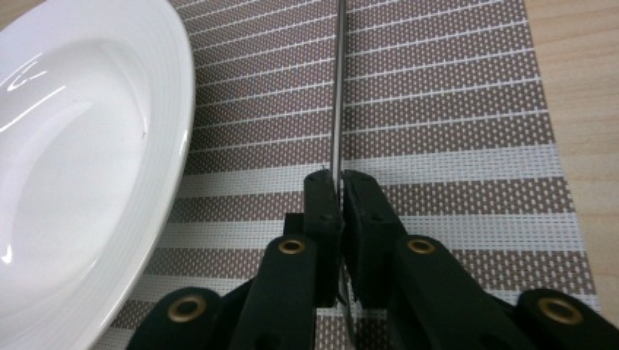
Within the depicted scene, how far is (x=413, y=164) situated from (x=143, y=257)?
0.313ft

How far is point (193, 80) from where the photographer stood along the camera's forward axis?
0.381ft

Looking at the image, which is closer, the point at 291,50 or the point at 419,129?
the point at 419,129

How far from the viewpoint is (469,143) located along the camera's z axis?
0.362 ft

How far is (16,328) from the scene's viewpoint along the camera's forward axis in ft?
0.425

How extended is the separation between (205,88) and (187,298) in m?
0.132

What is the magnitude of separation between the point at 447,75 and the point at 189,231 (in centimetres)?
12.5

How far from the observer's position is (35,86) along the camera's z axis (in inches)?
7.42

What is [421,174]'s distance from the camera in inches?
4.43

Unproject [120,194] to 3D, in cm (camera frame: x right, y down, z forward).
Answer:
(-9.0, 1.0, 15.0)

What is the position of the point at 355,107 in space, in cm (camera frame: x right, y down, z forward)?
(1.9, -2.8, 13.1)

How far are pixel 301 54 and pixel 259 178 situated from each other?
63mm

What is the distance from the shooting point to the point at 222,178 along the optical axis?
14.2 centimetres

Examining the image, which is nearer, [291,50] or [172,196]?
[172,196]

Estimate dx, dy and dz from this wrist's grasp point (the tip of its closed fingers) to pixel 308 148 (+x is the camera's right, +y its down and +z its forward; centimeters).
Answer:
(-0.9, -1.8, 2.0)

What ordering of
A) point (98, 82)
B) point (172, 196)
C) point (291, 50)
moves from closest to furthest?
point (172, 196)
point (291, 50)
point (98, 82)

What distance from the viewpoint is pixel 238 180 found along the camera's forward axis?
139mm

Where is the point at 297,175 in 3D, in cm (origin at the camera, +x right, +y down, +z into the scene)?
(-0.5, 0.0, 13.0)

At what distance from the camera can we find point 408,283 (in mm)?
60

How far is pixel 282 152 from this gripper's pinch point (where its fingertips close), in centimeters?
3.5

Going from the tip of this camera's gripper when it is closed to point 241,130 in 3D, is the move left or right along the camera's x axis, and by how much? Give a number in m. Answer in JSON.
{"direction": "left", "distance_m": 0.040}

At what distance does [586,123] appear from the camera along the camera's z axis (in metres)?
0.100

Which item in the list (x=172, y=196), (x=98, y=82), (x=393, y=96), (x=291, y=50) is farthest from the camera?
(x=98, y=82)

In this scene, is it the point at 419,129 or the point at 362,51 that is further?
the point at 362,51

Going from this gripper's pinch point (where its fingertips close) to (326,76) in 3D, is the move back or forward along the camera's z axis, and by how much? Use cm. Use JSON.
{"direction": "forward", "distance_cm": 2.9}

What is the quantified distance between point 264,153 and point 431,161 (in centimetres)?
6.8

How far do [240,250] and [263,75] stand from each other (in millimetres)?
83
